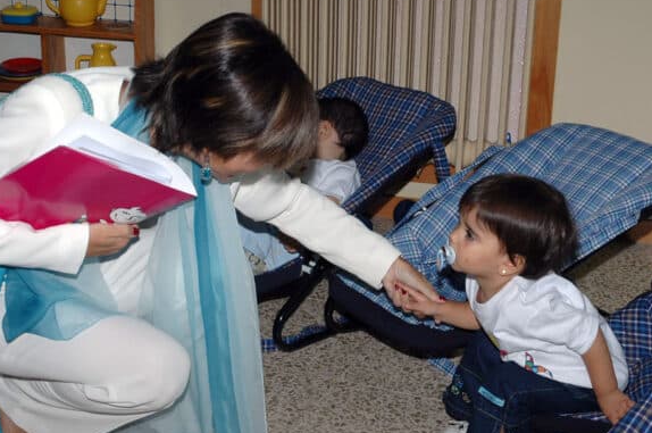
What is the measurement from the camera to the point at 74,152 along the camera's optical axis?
1635 millimetres

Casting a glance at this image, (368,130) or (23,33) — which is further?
(23,33)

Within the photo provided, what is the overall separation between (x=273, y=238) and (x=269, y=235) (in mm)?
11

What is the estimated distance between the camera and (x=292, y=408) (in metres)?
2.54

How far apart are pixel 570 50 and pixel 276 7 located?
3.30 feet

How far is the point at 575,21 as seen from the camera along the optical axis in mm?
3386

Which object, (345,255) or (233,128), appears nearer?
(233,128)

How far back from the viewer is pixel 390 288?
86.9 inches

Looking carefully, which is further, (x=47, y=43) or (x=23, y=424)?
(x=47, y=43)

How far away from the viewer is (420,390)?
103 inches

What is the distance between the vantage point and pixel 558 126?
264 cm

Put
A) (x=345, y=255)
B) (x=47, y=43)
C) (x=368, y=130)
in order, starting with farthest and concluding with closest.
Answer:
(x=47, y=43) → (x=368, y=130) → (x=345, y=255)

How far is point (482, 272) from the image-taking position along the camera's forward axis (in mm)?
2058

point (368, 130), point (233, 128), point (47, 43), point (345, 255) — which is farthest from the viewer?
point (47, 43)

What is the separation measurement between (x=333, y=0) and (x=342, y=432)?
165 centimetres

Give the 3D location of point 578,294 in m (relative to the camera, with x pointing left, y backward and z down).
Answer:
(-0.50, -2.02, 0.15)

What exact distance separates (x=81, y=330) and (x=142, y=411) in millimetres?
215

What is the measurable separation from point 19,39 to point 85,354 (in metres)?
2.31

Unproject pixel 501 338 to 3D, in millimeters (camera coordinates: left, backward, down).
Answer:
(-353, -2069, 245)

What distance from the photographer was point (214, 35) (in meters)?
1.76

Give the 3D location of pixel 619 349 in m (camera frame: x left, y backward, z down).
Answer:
(-0.60, -2.09, 0.27)

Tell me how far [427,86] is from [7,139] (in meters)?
1.98

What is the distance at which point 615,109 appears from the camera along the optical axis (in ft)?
11.3
